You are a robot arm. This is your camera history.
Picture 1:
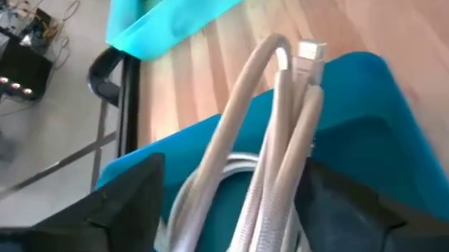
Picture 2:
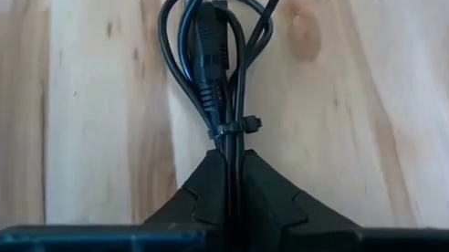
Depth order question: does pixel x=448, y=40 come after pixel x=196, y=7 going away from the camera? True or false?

True

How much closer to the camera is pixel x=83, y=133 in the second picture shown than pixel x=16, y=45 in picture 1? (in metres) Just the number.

2.71

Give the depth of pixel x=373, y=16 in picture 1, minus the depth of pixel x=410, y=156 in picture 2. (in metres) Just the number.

0.13

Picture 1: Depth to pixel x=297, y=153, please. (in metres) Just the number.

0.09

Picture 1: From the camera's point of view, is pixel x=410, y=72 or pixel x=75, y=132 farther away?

pixel x=75, y=132

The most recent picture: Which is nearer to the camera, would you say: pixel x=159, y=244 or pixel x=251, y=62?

pixel x=159, y=244

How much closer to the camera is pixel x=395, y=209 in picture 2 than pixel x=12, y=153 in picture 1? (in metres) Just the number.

2.62

